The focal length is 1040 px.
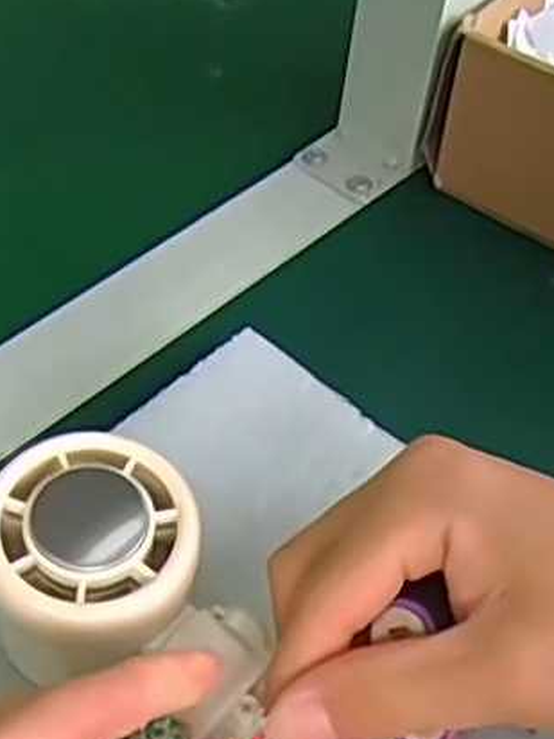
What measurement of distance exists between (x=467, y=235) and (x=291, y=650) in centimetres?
24.7

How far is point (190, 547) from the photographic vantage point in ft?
0.855

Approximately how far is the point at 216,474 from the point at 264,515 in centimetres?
2.2

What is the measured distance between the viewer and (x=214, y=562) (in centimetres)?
31.9

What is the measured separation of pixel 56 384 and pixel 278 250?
0.359 ft

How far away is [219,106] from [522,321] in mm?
289

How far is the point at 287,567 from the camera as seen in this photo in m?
0.254

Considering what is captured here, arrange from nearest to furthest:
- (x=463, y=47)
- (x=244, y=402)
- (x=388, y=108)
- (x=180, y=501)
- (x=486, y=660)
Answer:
(x=486, y=660) < (x=180, y=501) < (x=244, y=402) < (x=463, y=47) < (x=388, y=108)

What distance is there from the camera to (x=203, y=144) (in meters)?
0.650

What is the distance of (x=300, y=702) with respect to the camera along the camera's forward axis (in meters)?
0.233

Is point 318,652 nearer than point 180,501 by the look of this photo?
Yes

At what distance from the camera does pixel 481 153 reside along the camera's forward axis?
0.426m

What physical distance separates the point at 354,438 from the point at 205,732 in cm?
12.2

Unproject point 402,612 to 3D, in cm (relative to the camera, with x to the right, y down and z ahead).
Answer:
(3.0, 5.7, 24.5)

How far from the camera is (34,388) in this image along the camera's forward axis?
363mm

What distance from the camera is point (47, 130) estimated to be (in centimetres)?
68.5

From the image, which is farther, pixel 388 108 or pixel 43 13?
pixel 43 13

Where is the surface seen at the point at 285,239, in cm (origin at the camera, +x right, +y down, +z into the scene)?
(0.3, -5.2, 42.5)

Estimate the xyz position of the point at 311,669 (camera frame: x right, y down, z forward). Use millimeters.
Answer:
(8, 69, 235)

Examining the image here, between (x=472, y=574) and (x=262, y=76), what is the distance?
16.87 inches

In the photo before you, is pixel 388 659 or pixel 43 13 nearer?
pixel 388 659

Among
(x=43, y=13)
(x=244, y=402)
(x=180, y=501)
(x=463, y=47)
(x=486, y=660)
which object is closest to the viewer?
(x=486, y=660)

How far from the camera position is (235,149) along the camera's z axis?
643mm
